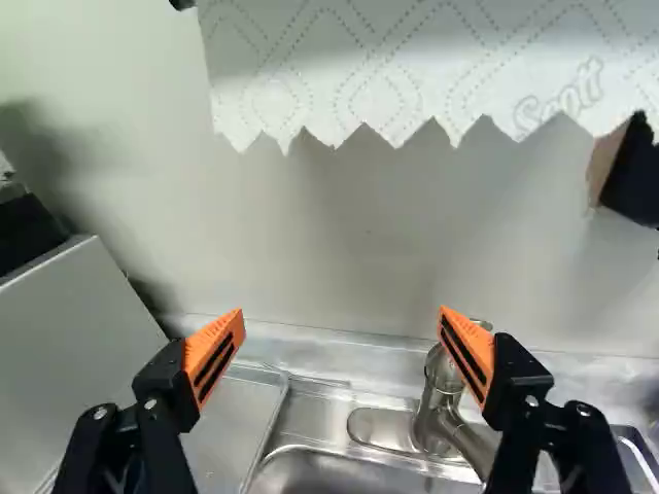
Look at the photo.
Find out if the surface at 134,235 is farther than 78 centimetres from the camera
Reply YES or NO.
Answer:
NO.
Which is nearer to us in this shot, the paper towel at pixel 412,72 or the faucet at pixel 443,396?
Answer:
Of the two, the paper towel at pixel 412,72 and the faucet at pixel 443,396, the one nearest the camera is the paper towel.
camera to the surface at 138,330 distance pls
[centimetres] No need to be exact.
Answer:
From where the picture was taken, the surface at 138,330 is about 41 centimetres away.
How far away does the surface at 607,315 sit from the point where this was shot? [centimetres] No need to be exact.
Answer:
From the lens, the surface at 607,315 is about 33 centimetres away.
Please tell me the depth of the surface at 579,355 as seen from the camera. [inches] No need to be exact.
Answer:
From the viewpoint of this photo, the surface at 579,355 is 15 inches away.
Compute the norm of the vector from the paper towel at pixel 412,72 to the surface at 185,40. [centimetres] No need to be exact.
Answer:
The paper towel at pixel 412,72 and the surface at 185,40 are 30 centimetres apart.
